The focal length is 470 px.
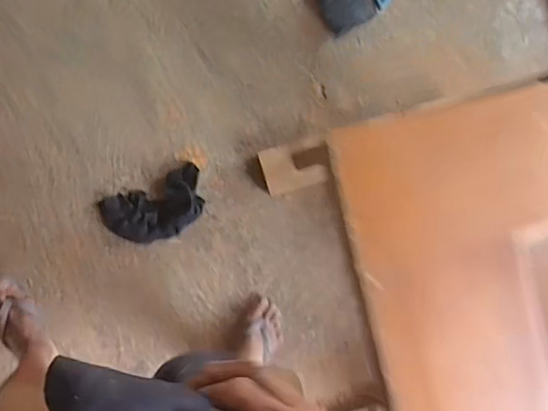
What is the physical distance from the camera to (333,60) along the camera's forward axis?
4.009ft

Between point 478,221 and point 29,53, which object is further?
point 29,53

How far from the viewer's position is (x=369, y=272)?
32.8 centimetres

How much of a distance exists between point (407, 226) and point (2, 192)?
1.078m

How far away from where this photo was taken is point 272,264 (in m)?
1.203

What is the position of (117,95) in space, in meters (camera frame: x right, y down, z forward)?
(-0.389, -0.272, 1.154)

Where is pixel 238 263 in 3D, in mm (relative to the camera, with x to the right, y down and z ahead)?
(-92, 147, 1188)

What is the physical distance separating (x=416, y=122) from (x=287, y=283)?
3.019 feet

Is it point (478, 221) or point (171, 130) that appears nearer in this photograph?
point (478, 221)

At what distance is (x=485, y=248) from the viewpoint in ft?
1.156

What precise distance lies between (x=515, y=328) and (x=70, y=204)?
3.391 ft

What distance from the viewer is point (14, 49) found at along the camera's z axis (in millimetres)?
1120

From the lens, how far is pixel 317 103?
1236mm

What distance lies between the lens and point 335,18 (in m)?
1.194

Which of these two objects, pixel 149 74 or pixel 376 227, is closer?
pixel 376 227

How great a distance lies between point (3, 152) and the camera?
3.663 feet

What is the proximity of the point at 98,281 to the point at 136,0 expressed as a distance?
0.707 metres

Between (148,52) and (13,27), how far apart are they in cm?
31.7

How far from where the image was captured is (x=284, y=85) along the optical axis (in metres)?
1.197

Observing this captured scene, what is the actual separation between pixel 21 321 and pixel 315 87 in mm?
902

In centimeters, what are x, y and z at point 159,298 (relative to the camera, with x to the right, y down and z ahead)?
(-28.4, 22.9, 115.4)
